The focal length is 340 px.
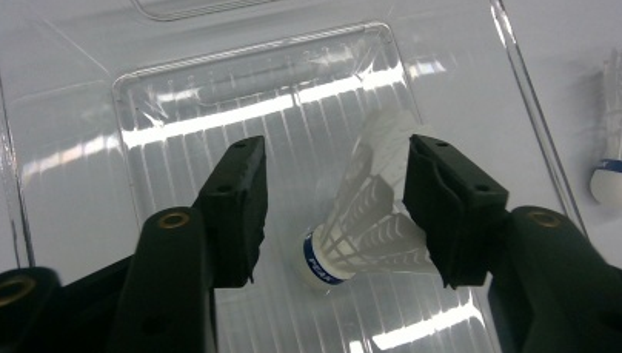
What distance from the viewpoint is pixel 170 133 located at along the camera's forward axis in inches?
6.70

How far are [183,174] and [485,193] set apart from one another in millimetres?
139

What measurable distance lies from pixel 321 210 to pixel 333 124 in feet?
0.150

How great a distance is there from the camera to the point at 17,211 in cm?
16.0

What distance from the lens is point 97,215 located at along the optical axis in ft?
0.531

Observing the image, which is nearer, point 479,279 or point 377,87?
point 479,279

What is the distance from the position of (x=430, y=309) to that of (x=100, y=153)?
0.182 m

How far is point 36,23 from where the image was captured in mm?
175

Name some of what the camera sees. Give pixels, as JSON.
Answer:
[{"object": "white shuttlecock", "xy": [373, 222]}]

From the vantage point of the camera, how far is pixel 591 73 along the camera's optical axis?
0.640 feet

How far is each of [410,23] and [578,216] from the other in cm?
14.2

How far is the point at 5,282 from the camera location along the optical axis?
0.200 feet

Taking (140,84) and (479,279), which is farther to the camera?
(140,84)

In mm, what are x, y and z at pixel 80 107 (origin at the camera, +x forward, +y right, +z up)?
(170, -117, 35)

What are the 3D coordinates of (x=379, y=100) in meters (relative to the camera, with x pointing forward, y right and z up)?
(0.180, 0.037, 0.041)

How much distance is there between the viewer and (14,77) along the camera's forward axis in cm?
17.0

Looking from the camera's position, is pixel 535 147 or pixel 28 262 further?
pixel 535 147

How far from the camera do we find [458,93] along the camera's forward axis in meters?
0.186
